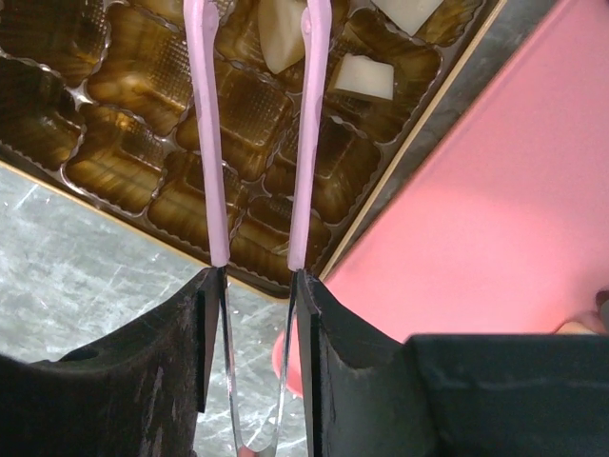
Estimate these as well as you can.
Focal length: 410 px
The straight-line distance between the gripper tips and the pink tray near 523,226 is 17.0cm.
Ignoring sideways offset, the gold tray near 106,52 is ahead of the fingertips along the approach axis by 8.9cm.
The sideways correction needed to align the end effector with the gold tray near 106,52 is 6.8cm to the left.
